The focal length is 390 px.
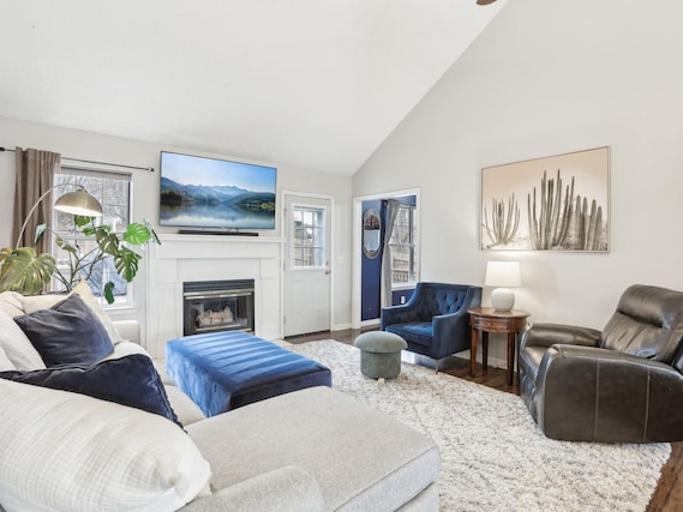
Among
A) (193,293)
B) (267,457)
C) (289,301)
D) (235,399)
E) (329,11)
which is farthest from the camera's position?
(289,301)

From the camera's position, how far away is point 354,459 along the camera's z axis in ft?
4.29

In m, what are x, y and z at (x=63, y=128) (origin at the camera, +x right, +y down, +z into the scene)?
(-2.64, -1.21, 3.71)

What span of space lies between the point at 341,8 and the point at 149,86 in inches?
73.8

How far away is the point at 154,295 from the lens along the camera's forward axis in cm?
420

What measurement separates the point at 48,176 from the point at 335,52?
9.54ft

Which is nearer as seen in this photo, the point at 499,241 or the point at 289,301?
the point at 499,241

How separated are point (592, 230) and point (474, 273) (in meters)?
1.22

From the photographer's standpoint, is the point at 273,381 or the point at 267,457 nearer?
the point at 267,457

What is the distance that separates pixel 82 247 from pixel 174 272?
898 millimetres

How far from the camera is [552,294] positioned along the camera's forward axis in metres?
3.61

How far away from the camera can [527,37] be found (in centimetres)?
372

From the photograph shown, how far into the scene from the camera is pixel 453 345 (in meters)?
3.78

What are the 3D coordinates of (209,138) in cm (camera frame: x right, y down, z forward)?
(-151, -134, 443)

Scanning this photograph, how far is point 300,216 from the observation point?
5.44 m

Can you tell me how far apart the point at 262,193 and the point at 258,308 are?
1473 millimetres

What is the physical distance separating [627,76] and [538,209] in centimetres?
126

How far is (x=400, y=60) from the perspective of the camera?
410 cm

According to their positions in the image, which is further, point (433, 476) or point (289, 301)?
point (289, 301)

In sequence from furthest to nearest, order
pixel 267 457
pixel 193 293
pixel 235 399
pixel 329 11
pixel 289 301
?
pixel 289 301 > pixel 193 293 > pixel 329 11 > pixel 235 399 > pixel 267 457

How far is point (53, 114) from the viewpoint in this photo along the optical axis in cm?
355

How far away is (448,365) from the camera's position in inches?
159

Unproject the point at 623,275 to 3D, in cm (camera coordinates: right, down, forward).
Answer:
(236, 16, 318)
